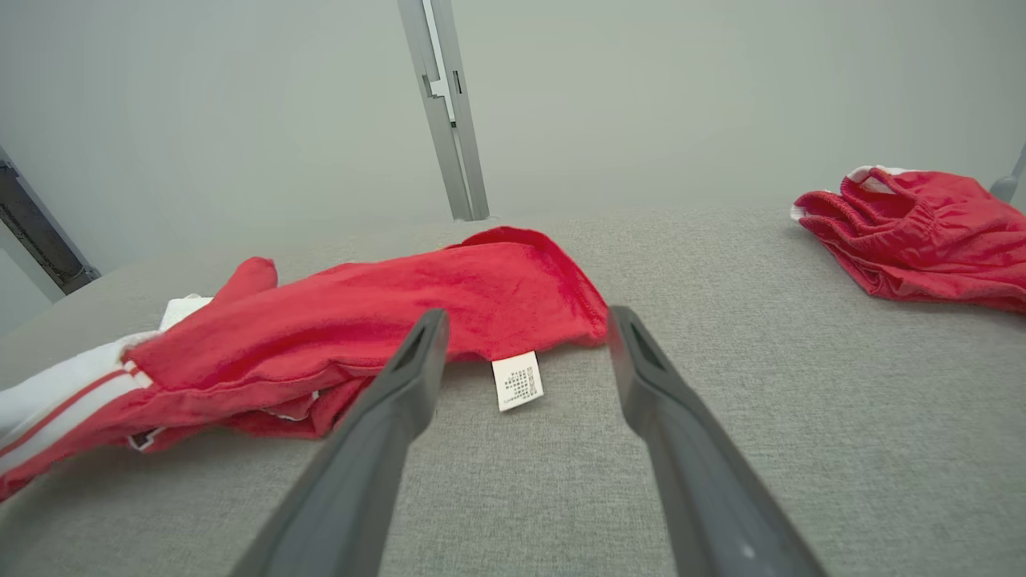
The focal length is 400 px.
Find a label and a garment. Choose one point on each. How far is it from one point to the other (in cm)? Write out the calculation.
Label: at (518, 377), depth ≈ 22.7 cm
Garment: at (261, 367), depth ≈ 20.6 cm
Gap in the image plane ≈ 13.5 cm
Depth gap = 22.7 - 20.6 = 2.1 cm
Total distance = √(gap in the image plane² + depth gap²) = √(13.5² + 2.1²) = 13.7 cm
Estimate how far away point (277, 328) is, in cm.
21.2
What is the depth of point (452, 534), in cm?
17.6
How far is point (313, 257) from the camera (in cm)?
43.1
